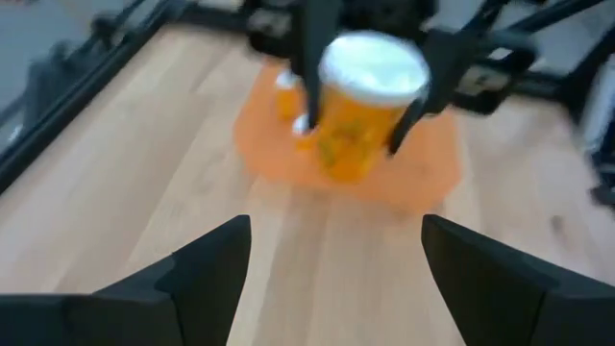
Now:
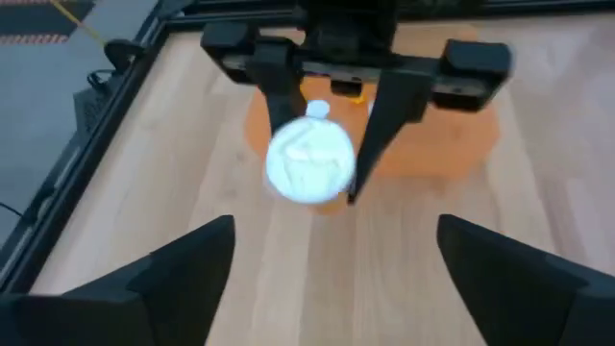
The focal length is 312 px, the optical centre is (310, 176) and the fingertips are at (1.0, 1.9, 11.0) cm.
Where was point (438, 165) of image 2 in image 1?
[403, 199]
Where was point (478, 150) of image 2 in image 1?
[439, 189]
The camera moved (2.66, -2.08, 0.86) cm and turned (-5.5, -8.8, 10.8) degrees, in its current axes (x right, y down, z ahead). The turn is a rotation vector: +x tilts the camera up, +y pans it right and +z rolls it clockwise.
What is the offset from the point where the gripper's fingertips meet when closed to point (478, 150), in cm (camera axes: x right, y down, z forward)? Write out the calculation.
Match in image 1: (439, 189)
Lens distortion: small
With the camera's turn undone = (439, 189) rotated by (5.5, 8.8, -10.8) degrees = (497, 128)
Parallax in y = 128 − 150 = -22 px
Pixels from centre = 128 − 176 = -48 px
Depth = (focal length × move down − pixels from centre × move ahead) ÷ parallax = (312 × (-2.08) − (-48) × 0.86) ÷ (-22) = (-648.96 − (-41.28)) ÷ (-22) = -607.68 ÷ (-22) = 27.6 cm
Right of the camera = (x − centre x) × depth ÷ focal length = (478 − 310) × 27.6 ÷ 312 = 14.9 cm
Down from the camera = (y − centre y) × depth ÷ focal length = (150 − 176) × 27.6 ÷ 312 = -2.3 cm
Offset = (right, down, depth) − fingertips = (14.9, -2.3, 27.6) − (1.0, 1.9, 11.0) = (13.9, -4.2, 16.6) cm
Between the fingers? no
